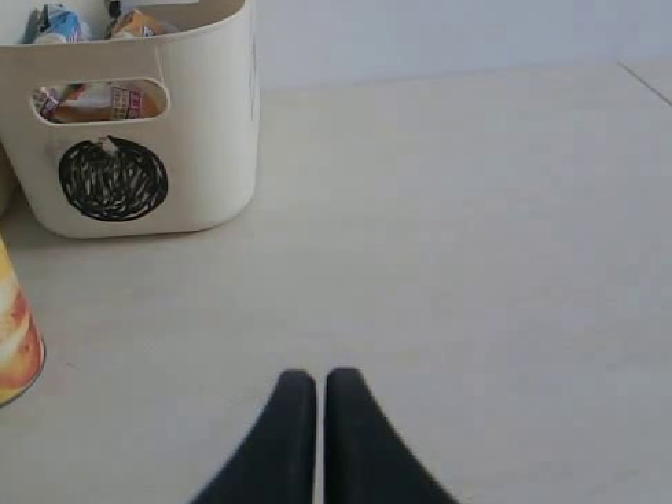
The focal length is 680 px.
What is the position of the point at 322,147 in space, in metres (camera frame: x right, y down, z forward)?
(-0.012, -0.088, 0.566)

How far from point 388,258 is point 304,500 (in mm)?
361

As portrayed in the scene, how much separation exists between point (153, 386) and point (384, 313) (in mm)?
134

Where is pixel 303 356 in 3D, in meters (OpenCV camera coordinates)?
(-0.018, 0.057, 0.371)

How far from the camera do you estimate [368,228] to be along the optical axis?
0.466m

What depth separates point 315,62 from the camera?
0.656m

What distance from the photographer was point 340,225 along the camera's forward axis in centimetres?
47.0

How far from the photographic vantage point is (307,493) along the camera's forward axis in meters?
0.081

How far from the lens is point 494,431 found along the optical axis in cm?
32.5

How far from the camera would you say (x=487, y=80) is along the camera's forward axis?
2.171 feet

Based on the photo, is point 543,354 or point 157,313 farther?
point 157,313

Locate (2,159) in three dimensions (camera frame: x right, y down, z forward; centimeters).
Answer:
(-23.7, -6.5, 48.0)

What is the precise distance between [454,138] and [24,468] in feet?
1.317

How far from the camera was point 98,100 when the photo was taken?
0.423 metres

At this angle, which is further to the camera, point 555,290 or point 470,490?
point 555,290

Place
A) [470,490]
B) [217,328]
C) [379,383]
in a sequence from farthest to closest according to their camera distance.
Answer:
[217,328] > [379,383] > [470,490]

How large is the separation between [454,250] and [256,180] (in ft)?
0.562

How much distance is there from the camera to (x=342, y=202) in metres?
0.495

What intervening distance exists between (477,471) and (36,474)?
0.203 metres

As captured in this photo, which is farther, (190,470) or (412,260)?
(412,260)

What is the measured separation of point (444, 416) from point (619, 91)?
16.81 inches

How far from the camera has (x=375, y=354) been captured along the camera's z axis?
36.9 centimetres

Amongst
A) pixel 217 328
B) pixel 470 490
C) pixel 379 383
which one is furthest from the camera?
pixel 217 328
